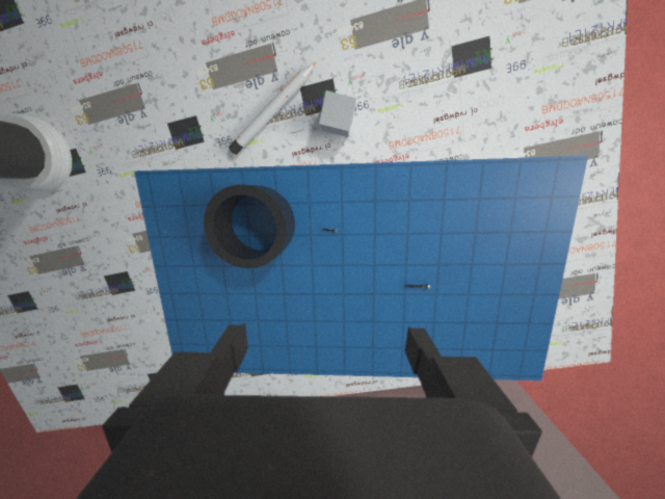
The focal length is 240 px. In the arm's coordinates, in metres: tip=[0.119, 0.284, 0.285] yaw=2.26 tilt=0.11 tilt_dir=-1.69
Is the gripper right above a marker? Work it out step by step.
Marker: at (271, 109)
Where the gripper would land: (341, 241)
Error right in the picture ~ -0.086 m
Error up in the picture ~ 0.156 m
Picture right, in the arm's axes = (cos(yaw), sin(yaw)) = (cos(2.26), sin(2.26)) = (-0.636, 0.772)
Picture up, in the arm's axes = (-sin(yaw), cos(yaw)) = (-0.772, -0.636)
Move = error right * picture right + error up * picture up = -0.086 * (-0.636, 0.772) + 0.156 * (-0.772, -0.636) = (-0.066, -0.166) m
New position = tip + move = (0.119, 0.284) + (-0.066, -0.166) = (0.053, 0.118) m
Length of the move = sqrt((-0.066)**2 + (-0.166)**2) = 0.179 m
Lined up (within 0.02 m)? 0.179 >= 0.02, so no
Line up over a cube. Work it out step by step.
Cube: at (337, 113)
Where the gripper would land: (341, 241)
Error right in the picture ~ -0.008 m
Error up in the picture ~ 0.147 m
Picture right, in the arm's axes = (cos(yaw), sin(yaw)) = (cos(2.26), sin(2.26)) = (-0.636, 0.772)
Picture up, in the arm's axes = (-sin(yaw), cos(yaw)) = (-0.772, -0.636)
Move = error right * picture right + error up * picture up = -0.008 * (-0.636, 0.772) + 0.147 * (-0.772, -0.636) = (-0.108, -0.100) m
New position = tip + move = (0.119, 0.284) + (-0.108, -0.100) = (0.011, 0.184) m
Length of the move = sqrt((-0.108)**2 + (-0.100)**2) = 0.147 m
Lined up already (within 0.02 m)? 0.147 >= 0.02, so no
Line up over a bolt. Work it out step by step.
Bolt: at (419, 286)
Where the gripper would land: (341, 241)
Error right in the picture ~ 0.108 m
Error up in the picture ~ -0.058 m
Picture right, in the arm's axes = (cos(yaw), sin(yaw)) = (cos(2.26), sin(2.26)) = (-0.636, 0.772)
Picture up, in the arm's axes = (-sin(yaw), cos(yaw)) = (-0.772, -0.636)
Move = error right * picture right + error up * picture up = 0.108 * (-0.636, 0.772) + (-0.058) * (-0.772, -0.636) = (-0.024, 0.120) m
New position = tip + move = (0.119, 0.284) + (-0.024, 0.120) = (0.095, 0.404) m
Length of the move = sqrt((-0.024)**2 + 0.120**2) = 0.122 m
Lined up already (within 0.02 m)? 0.122 >= 0.02, so no
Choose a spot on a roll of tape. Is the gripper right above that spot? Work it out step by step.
Roll of tape: at (227, 234)
Where the gripper would land: (341, 241)
Error right in the picture ~ -0.148 m
Error up in the picture ~ 0.008 m
Picture right, in the arm's axes = (cos(yaw), sin(yaw)) = (cos(2.26), sin(2.26)) = (-0.636, 0.772)
Picture up, in the arm's axes = (-sin(yaw), cos(yaw)) = (-0.772, -0.636)
Move = error right * picture right + error up * picture up = -0.148 * (-0.636, 0.772) + 0.008 * (-0.772, -0.636) = (0.088, -0.119) m
New position = tip + move = (0.119, 0.284) + (0.088, -0.119) = (0.207, 0.165) m
Length of the move = sqrt(0.088**2 + (-0.119)**2) = 0.148 m
Lined up (within 0.02 m)? 0.148 >= 0.02, so no
